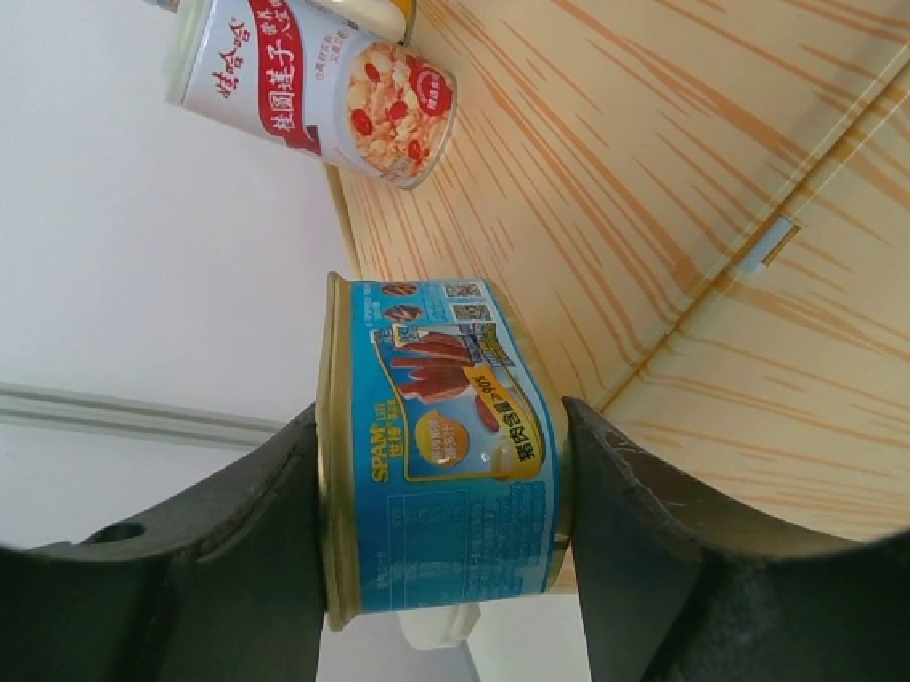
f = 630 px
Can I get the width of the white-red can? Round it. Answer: 6 cm
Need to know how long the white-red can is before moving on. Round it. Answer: 12 cm
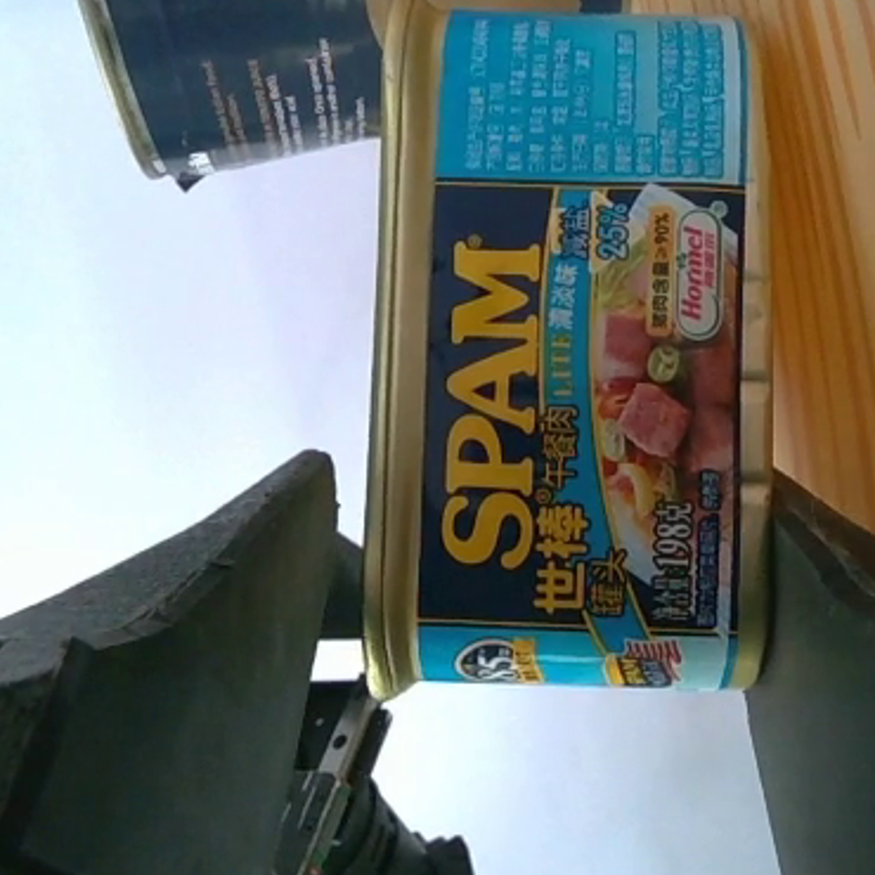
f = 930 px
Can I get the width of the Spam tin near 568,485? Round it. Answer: 5 cm
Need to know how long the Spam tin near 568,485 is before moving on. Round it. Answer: 9 cm
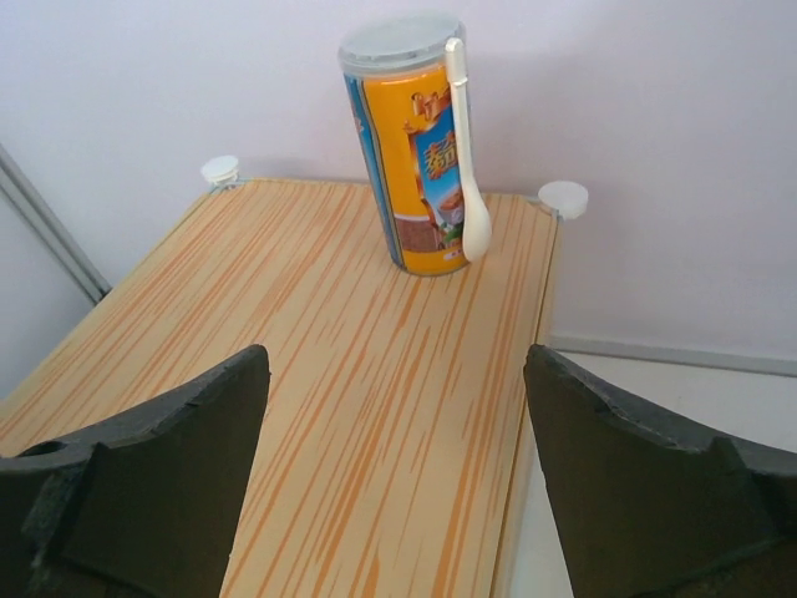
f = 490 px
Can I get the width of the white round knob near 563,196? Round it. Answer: 3 cm
